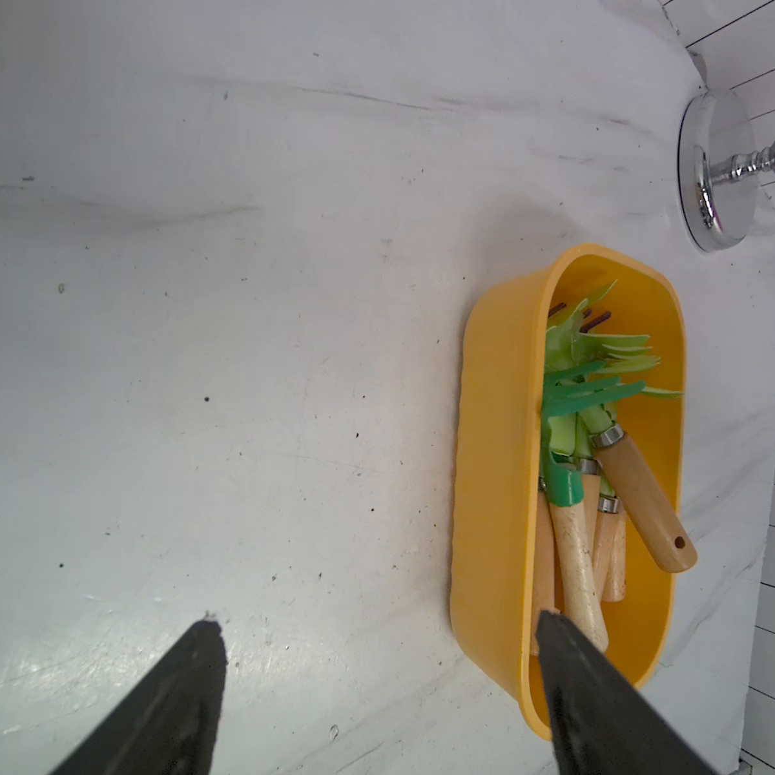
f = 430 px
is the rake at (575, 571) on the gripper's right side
yes
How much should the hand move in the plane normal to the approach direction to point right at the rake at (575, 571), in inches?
right 4.9 inches, down 4.6 inches
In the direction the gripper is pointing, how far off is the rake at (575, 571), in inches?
4.7 inches
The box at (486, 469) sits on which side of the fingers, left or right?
right
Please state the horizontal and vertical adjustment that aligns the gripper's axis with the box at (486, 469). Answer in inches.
right 2.6 inches, down 2.3 inches
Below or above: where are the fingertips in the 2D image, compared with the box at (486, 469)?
below
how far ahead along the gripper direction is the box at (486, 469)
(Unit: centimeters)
13.2 centimeters
